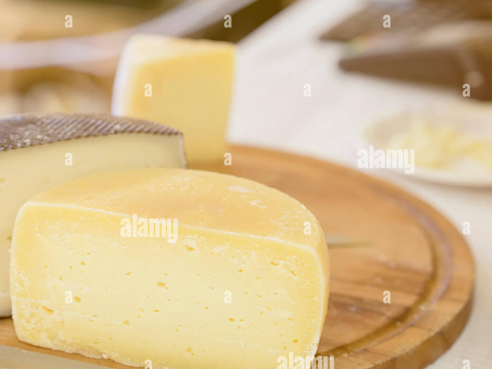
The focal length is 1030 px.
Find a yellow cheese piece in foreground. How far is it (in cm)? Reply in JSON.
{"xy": [173, 277], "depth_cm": 48.6}
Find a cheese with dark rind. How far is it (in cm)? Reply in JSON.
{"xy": [27, 145], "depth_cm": 52.4}
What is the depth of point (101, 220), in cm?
48.6
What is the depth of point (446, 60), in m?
0.822
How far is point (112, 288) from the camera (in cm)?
49.7
